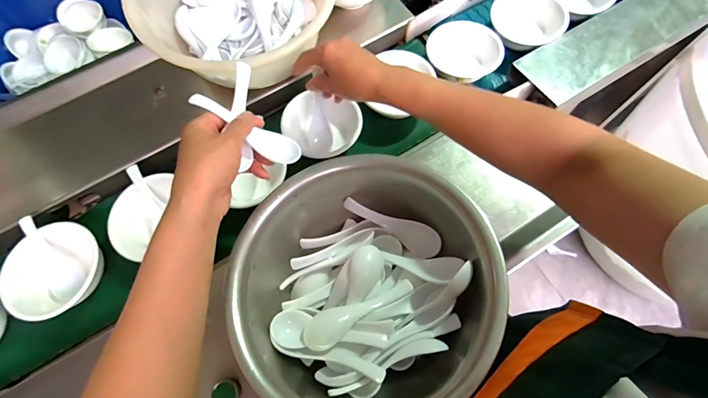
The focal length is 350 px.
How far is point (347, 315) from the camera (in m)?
0.35
